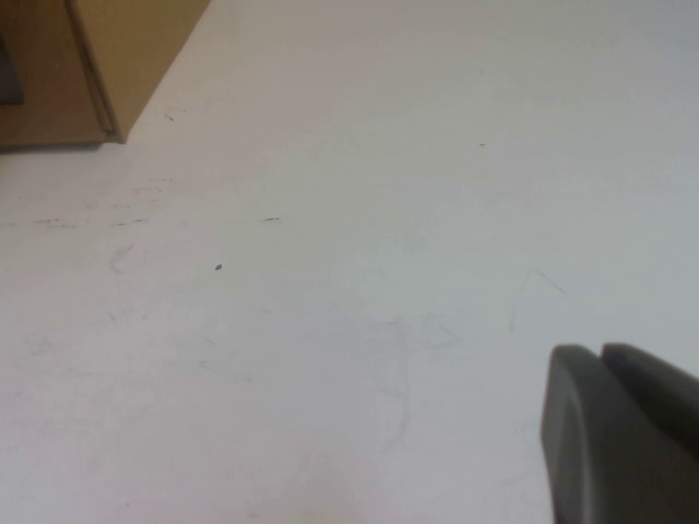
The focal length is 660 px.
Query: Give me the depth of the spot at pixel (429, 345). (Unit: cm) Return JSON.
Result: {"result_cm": 29.4}
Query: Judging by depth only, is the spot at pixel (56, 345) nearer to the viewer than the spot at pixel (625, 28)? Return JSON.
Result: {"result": true}
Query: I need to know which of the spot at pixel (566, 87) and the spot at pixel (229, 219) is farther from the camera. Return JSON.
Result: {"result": "spot at pixel (566, 87)"}
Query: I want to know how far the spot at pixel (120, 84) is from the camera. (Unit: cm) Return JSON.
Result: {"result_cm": 43.2}
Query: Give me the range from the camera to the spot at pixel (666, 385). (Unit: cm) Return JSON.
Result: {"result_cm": 9.7}
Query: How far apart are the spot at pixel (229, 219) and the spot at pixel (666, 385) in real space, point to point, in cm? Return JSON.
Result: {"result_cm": 30.2}
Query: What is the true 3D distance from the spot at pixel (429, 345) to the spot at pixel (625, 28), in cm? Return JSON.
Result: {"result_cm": 38.7}
